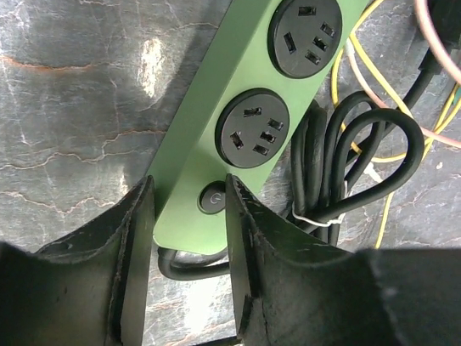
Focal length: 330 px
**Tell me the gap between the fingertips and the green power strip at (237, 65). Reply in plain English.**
The gap from the gripper tips to the green power strip at (237, 65) is around 5.5 centimeters.

